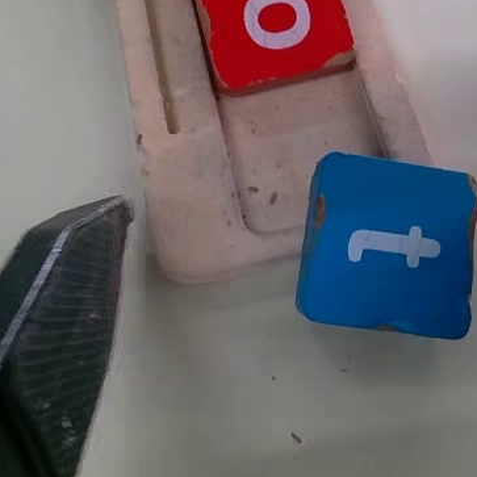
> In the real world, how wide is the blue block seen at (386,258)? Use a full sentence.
The physical width of the blue block seen at (386,258) comes out to 3.1 centimetres.
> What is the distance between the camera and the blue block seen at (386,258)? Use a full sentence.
From the viewpoint of this photo, the blue block seen at (386,258) is 9.4 centimetres away.
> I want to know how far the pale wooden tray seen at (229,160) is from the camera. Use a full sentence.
The pale wooden tray seen at (229,160) sits 11.2 centimetres from the camera.
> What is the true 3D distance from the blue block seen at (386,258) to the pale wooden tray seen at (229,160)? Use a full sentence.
Between the blue block seen at (386,258) and the pale wooden tray seen at (229,160), the distance is 3.9 centimetres.
